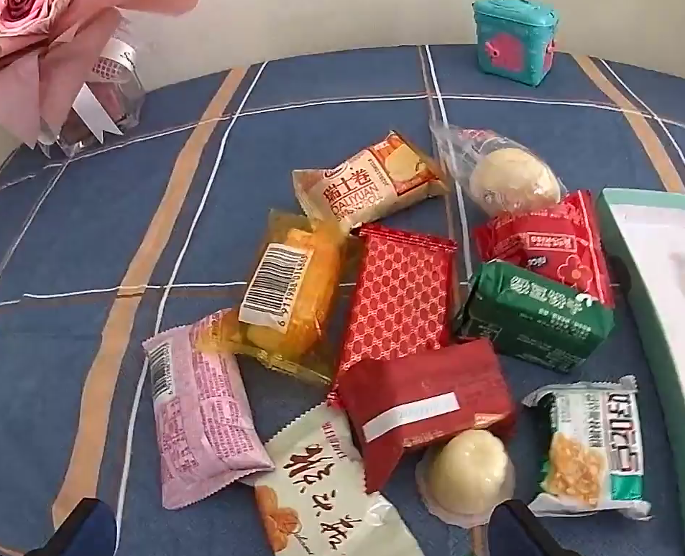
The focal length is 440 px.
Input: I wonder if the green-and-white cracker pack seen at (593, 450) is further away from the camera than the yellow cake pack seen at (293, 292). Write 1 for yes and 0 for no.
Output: 0
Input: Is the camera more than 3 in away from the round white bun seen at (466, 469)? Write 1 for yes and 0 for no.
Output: 1
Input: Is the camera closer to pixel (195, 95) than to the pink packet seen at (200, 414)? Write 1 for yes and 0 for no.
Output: 0
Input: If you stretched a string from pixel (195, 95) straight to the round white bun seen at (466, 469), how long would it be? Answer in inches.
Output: roughly 19.9 in
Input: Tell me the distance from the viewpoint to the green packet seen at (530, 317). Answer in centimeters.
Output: It's 19.7 cm away.
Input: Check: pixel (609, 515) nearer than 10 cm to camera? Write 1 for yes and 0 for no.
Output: 0
